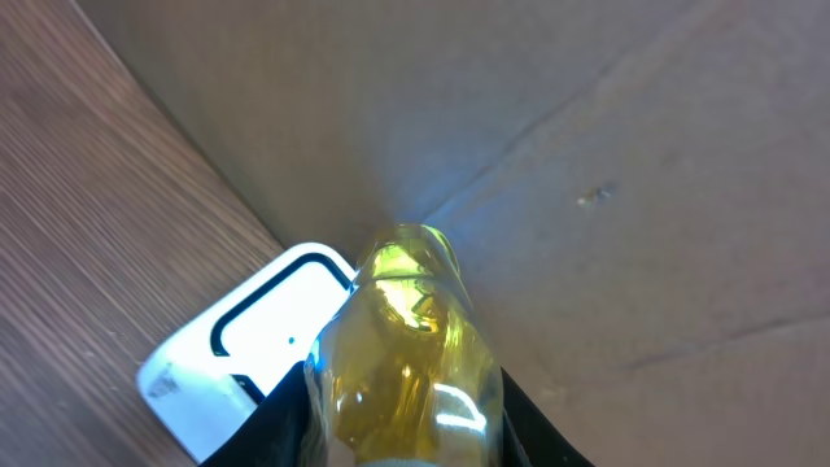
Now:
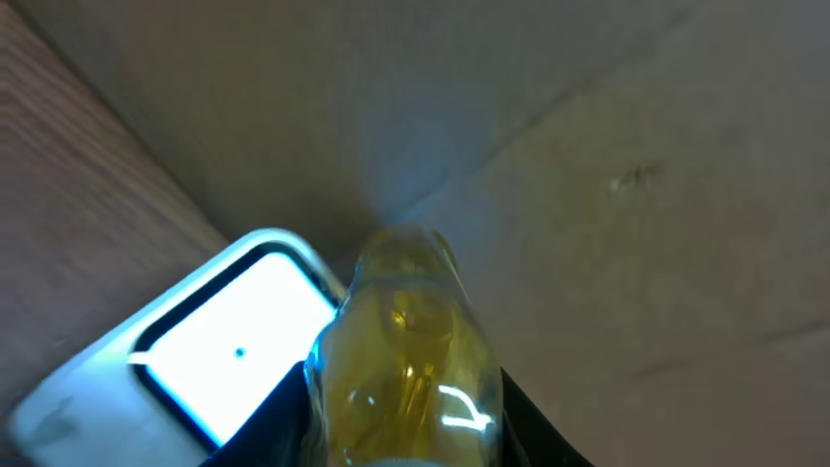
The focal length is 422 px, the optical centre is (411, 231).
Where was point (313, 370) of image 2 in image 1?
on the gripper
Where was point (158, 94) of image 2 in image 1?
[233, 137]
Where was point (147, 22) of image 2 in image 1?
[223, 84]
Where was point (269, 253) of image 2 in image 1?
[308, 262]
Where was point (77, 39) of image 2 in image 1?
[176, 99]
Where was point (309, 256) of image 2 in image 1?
[339, 264]
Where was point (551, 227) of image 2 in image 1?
[535, 237]
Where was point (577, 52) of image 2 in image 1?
[537, 96]
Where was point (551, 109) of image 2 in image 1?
[523, 141]
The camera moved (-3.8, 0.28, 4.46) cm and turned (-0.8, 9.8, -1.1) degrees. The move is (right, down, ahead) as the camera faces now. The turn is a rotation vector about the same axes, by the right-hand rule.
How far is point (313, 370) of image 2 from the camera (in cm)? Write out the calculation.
Same point in image 1: it moves with the camera, so can't triangulate
Depth by eye ~ 8.9 cm
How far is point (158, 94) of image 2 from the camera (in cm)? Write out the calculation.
Same point in image 1: (233, 137)
Lens distortion: small
With the camera's turn undone = (233, 137) rotated by (0.8, -9.8, 1.1) degrees = (142, 117)
Disparity in y = 117 - 94 = 23 px
Pixels from centre = 117 - 231 = -114 px
Depth = (focal length * move down - pixels from centre * move ahead) / disparity = (422 * 0.28 - (-114) * 4.46) / 23 = (118.16 - (-508.44)) / 23 = 626.6 / 23 = 27.2 cm
